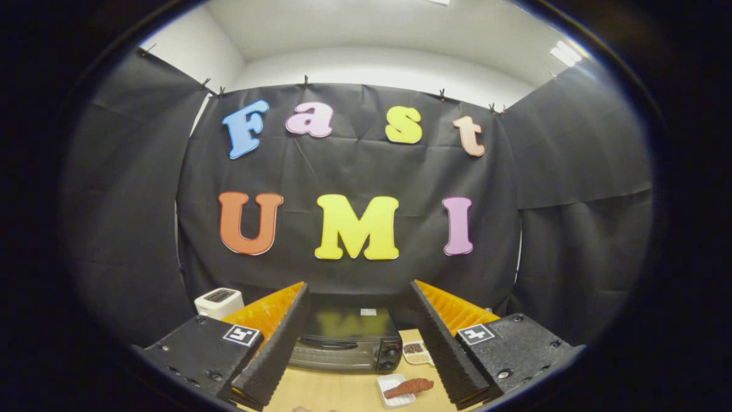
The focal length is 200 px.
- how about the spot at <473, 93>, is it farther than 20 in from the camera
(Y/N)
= Y
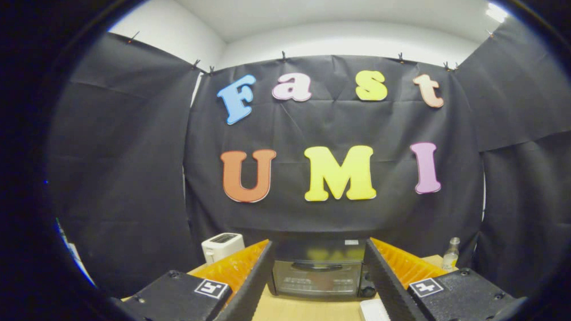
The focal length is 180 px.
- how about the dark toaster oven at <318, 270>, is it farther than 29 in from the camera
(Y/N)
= N
